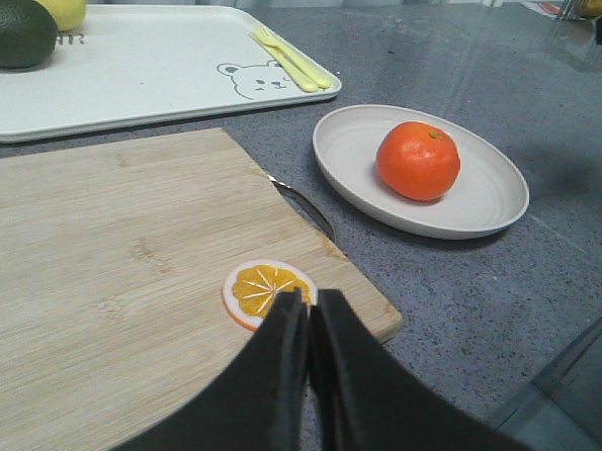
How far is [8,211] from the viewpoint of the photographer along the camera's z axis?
1.034 ft

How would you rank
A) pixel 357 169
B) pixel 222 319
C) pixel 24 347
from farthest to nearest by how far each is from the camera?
pixel 357 169, pixel 222 319, pixel 24 347

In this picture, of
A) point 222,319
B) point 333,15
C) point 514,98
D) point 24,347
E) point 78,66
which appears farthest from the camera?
point 333,15

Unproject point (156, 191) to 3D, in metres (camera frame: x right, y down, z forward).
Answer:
(-0.104, -0.024, 0.357)

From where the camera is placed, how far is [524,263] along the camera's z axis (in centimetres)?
40.5

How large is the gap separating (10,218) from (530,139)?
0.549m

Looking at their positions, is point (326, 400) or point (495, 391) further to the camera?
point (495, 391)

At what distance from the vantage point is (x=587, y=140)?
0.630 meters

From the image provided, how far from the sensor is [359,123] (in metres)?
0.505

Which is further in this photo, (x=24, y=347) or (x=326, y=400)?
(x=24, y=347)

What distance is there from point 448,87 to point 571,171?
20.6cm

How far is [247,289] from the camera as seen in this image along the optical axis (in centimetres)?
30.3

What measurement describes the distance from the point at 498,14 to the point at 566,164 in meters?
0.683

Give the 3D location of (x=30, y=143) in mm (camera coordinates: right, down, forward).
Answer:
(-211, -65, 392)

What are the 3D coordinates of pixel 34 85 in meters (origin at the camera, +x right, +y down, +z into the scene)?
(-0.241, -0.127, 0.453)

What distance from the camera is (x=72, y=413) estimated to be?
233 mm

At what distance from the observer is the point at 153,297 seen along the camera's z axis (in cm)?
29.0

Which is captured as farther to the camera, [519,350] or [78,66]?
[78,66]

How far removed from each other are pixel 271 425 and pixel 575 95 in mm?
847

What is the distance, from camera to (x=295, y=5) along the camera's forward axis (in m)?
0.836

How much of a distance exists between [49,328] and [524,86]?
2.375 feet

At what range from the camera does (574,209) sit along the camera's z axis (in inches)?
19.18

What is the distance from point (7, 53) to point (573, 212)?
54.3 centimetres
